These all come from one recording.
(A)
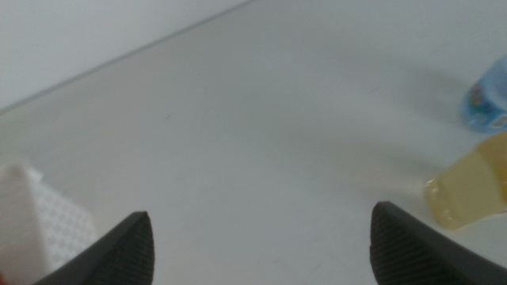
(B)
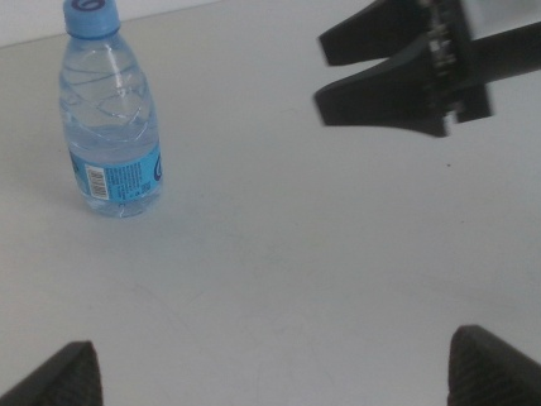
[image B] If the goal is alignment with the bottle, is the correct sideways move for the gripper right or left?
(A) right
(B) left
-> B
